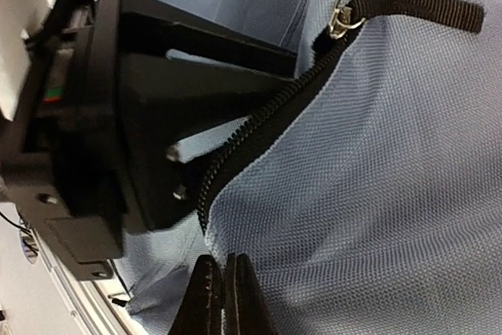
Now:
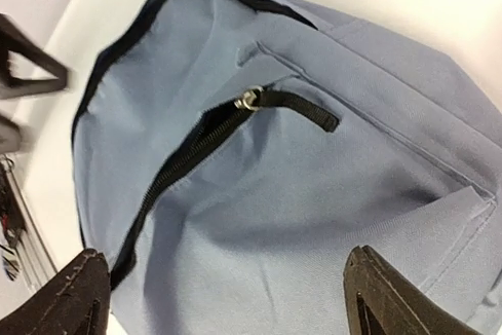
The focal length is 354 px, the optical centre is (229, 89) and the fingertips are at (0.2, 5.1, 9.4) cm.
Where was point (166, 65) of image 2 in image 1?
[189, 3]
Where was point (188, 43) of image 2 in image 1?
out of view
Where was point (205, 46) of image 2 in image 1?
out of view
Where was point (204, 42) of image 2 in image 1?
out of view
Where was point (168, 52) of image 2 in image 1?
out of view
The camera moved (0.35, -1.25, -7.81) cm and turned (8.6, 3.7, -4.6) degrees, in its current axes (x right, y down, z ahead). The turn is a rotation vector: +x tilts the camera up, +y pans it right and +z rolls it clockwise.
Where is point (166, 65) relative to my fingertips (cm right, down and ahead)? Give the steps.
Match in image 1: (189, 3)
Lens distortion: too large to triangulate
Depth by eye ≈ 32.5 cm
Right of the camera = (x - centre x) · depth / focal length = (166 - 229) · 32.5 / 354 = -5.8 cm
Down from the camera = (y - centre y) · depth / focal length = (65 - 89) · 32.5 / 354 = -2.2 cm
Offset = (right, down, depth) - fingertips = (-5.8, -2.2, 32.5) - (0.2, 5.1, 9.4) = (-6.0, -7.3, 23.1) cm
Between the fingers? no
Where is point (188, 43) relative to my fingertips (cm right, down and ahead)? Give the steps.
Match in image 1: out of view, so can't triangulate
Depth by eye ≈ 31.2 cm
Right of the camera = (x - centre x) · depth / focal length = (188 - 229) · 31.2 / 354 = -3.6 cm
Down from the camera = (y - centre y) · depth / focal length = (43 - 89) · 31.2 / 354 = -4.1 cm
Offset = (right, down, depth) - fingertips = (-3.6, -4.1, 31.2) - (0.2, 5.1, 9.4) = (-3.8, -9.2, 21.8) cm
Between the fingers? no
